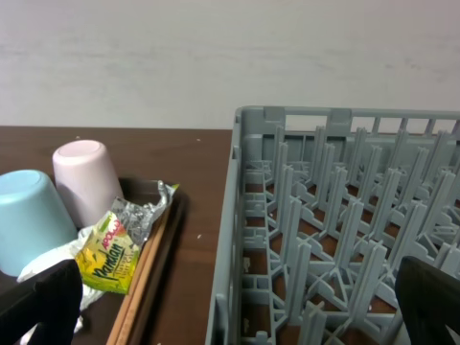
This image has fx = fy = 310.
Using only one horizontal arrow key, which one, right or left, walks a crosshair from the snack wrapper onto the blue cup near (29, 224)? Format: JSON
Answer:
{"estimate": "left"}
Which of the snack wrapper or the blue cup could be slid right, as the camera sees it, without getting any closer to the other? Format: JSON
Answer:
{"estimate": "the snack wrapper"}
